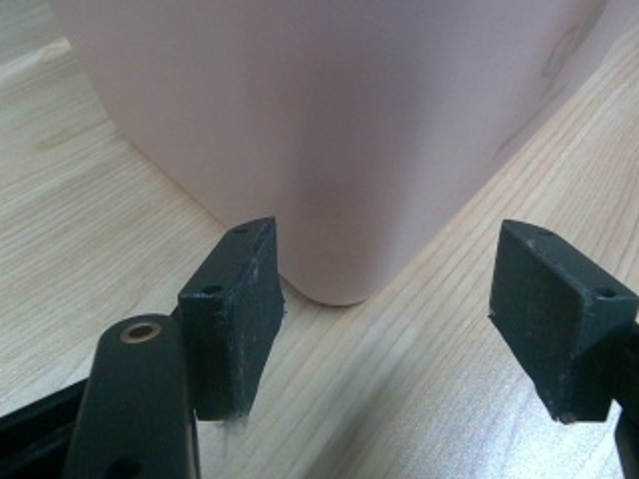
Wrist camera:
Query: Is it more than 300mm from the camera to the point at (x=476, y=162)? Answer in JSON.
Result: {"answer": false}
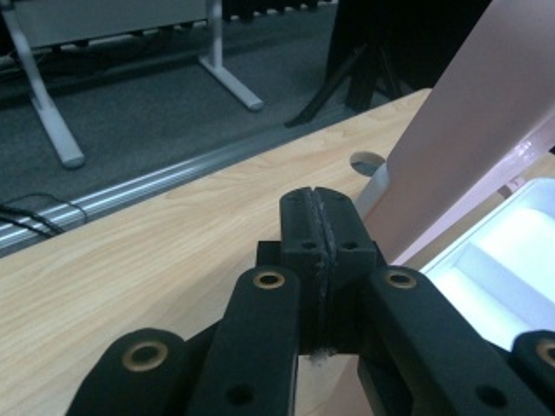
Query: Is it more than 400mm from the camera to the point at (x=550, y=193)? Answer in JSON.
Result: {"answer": false}
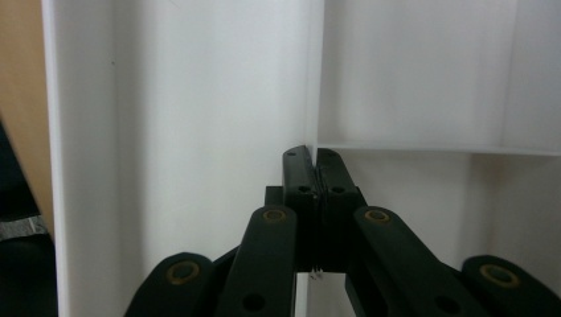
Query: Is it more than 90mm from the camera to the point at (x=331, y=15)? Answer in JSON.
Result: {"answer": true}
